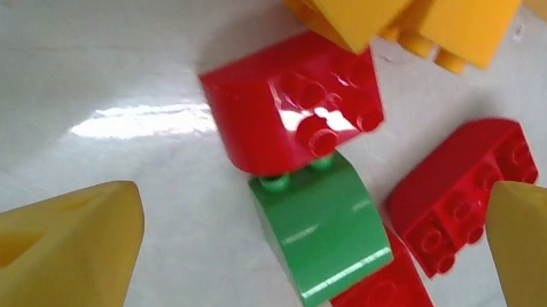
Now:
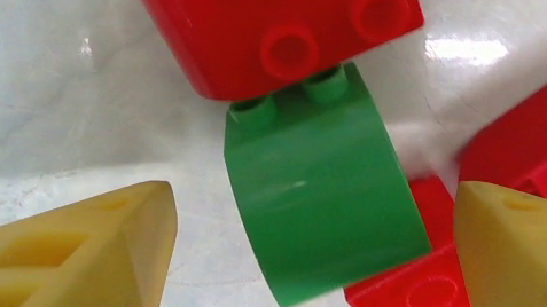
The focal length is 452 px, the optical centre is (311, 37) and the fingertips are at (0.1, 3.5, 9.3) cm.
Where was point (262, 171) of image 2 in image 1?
[290, 220]
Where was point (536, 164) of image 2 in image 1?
[435, 199]
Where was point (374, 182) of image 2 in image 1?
[358, 220]
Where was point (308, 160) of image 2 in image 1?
[318, 211]
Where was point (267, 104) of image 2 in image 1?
[286, 175]
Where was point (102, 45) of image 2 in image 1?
[176, 139]
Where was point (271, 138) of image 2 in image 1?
[292, 197]
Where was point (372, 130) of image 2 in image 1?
[355, 187]
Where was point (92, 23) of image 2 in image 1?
[172, 125]
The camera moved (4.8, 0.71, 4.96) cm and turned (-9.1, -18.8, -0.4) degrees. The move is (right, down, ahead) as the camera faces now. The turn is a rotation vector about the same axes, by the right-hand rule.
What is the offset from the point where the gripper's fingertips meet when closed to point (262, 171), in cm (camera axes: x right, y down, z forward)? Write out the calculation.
Same point in image 1: (290, 220)
Lens distortion: small
Without the rotation = (290, 220) rotated by (9.1, 18.8, 0.4) degrees = (438, 146)
Shift in x = 438 − 262 = 176 px
Pixels from centre = 438 − 311 = 127 px
Depth = (focal length × move right − pixels from centre × move ahead) ÷ shift = (452 × 4.8 − 127 × 4.96) ÷ 176 = (2169.6 − 629.92) ÷ 176 = 1539.68 ÷ 176 = 8.7 cm
Right of the camera = (x − centre x) × depth ÷ focal length = (262 − 311) × 8.7 ÷ 452 = -0.9 cm
Down from the camera = (y − centre y) × depth ÷ focal length = (171 − 37) × 8.7 ÷ 452 = 2.6 cm
From the fingertips = (right, down, depth) − fingertips = (-0.9, 2.6, 8.7) − (0.1, 3.5, 9.3) = (-1.0, -0.9, -0.6) cm
Between the fingers? maybe
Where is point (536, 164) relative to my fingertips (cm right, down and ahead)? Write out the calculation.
Same point in image 1: (435, 199)
Lens distortion: small
Without the rotation = (435, 199) rotated by (9.1, 18.8, 0.4) degrees = (605, 142)
Shift in x = 605 − 536 = 69 px
Pixels from centre = 605 − 311 = 294 px
Depth = (focal length × move right − pixels from centre × move ahead) ÷ shift = (452 × 4.8 − 294 × 4.96) ÷ 69 = (2169.6 − 1458.24) ÷ 69 = 711.36 ÷ 69 = 10.3 cm
Right of the camera = (x − centre x) × depth ÷ focal length = (536 − 311) × 10.3 ÷ 452 = 5.1 cm
Down from the camera = (y − centre y) × depth ÷ focal length = (164 − 37) × 10.3 ÷ 452 = 2.9 cm
From the fingertips = (right, down, depth) − fingertips = (5.1, 2.9, 10.3) − (0.1, 3.5, 9.3) = (5.0, -0.6, 1.0) cm
Between the fingers? no
